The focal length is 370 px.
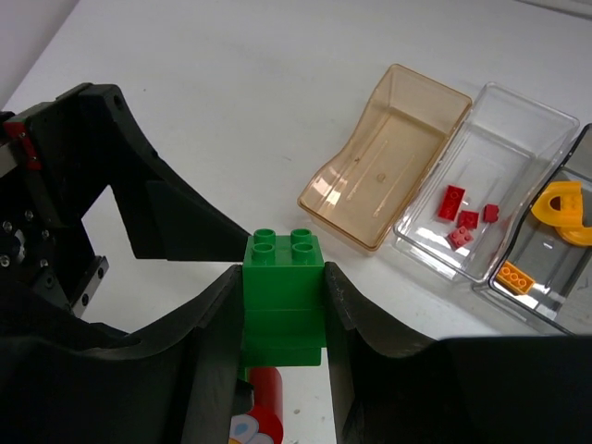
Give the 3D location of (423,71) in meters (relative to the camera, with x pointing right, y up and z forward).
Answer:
(0.137, 0.168, 0.398)

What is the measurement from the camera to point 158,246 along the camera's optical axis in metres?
0.216

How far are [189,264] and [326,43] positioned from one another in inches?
11.74

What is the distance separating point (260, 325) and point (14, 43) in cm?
56.9

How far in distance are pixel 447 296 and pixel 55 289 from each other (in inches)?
12.10

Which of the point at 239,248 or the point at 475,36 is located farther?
the point at 475,36

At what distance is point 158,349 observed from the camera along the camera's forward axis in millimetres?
67

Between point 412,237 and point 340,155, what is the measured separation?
10.9 cm

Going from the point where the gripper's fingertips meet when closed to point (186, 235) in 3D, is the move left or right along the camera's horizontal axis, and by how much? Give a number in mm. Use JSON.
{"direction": "left", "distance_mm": 59}

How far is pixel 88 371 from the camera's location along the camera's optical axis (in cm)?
4.2

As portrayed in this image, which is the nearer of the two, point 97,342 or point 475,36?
point 97,342

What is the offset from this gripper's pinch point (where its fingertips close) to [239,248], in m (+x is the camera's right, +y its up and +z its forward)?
(-0.030, 0.005, 0.069)

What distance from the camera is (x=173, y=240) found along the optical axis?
213mm

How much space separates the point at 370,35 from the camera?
42.0cm

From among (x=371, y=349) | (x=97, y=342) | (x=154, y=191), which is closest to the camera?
(x=371, y=349)

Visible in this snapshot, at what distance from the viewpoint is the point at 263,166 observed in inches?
15.86

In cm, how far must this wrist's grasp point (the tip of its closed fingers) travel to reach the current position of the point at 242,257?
7.8

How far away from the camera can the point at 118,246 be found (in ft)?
1.347

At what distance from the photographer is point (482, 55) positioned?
391 mm

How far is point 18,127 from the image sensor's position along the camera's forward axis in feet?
0.451

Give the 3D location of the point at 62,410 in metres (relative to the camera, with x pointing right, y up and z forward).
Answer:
(-0.025, -0.020, 0.039)

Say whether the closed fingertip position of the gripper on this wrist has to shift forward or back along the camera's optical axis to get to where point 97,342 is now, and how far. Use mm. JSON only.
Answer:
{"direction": "back", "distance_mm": 35}

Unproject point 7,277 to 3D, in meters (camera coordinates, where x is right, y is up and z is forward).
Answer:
(-0.081, -0.015, 0.101)

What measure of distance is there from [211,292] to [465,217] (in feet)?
0.994

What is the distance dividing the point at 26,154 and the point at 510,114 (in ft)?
1.266

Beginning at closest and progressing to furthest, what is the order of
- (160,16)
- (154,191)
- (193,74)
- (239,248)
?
(154,191) < (239,248) < (193,74) < (160,16)

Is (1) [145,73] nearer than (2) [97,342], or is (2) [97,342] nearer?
(2) [97,342]
